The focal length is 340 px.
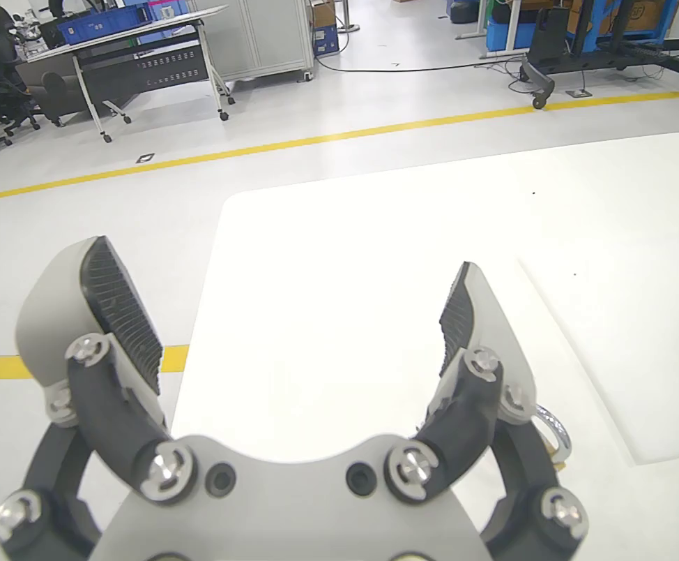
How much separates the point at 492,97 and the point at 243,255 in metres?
2.453

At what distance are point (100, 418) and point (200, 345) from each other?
276 millimetres

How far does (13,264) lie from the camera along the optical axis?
4.792 feet

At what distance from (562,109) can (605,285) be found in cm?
226.7

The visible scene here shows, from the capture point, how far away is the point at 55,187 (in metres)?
1.933

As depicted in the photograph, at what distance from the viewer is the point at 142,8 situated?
2.129 meters

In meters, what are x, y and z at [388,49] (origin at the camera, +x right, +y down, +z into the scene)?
(0.507, -2.304, 3.160)

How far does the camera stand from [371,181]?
46.5cm

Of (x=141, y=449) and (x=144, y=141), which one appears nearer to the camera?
(x=141, y=449)

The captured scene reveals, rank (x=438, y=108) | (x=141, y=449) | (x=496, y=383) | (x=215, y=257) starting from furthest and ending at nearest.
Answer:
1. (x=438, y=108)
2. (x=215, y=257)
3. (x=496, y=383)
4. (x=141, y=449)

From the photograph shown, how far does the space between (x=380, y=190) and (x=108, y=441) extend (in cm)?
43.0

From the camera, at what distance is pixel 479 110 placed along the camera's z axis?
6.919 feet

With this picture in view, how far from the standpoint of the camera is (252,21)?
2466 mm

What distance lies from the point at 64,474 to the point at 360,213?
39.1 cm

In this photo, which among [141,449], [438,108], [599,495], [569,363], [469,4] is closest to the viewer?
[141,449]

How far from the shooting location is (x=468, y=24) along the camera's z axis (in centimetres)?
353.4

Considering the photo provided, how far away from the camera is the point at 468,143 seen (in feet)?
6.136

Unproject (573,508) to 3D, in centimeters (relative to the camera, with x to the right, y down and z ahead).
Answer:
(4.7, 4.6, 7.2)

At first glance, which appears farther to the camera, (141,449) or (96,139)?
(96,139)

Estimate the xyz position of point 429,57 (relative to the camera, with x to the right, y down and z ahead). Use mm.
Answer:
(819, -1984, 2863)

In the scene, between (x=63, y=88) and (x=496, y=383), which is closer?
(x=496, y=383)

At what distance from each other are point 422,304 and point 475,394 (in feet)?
0.847

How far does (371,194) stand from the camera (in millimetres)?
447
